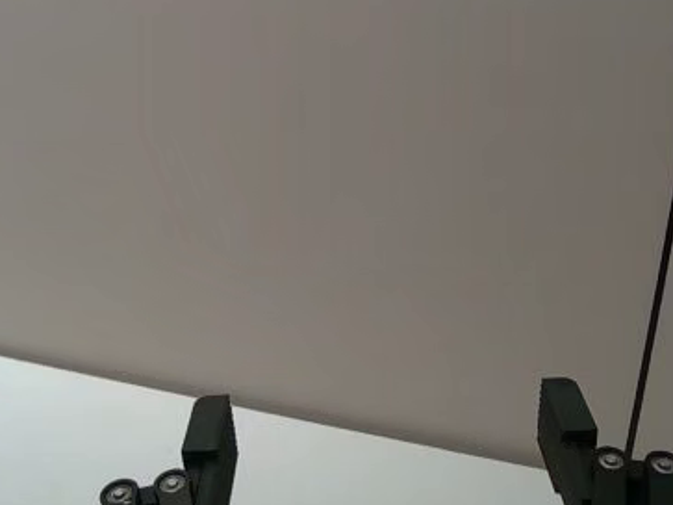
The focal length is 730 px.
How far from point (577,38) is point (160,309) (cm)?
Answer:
~32.7 cm
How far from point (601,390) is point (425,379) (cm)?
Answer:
~10.5 cm
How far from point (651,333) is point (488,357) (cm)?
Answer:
~9.4 cm
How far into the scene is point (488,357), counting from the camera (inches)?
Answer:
I'd say 17.1 in.
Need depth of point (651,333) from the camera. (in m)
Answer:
The camera is 0.390 m from point (651,333).
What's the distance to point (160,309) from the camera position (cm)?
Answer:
Roughly 51.5 cm.
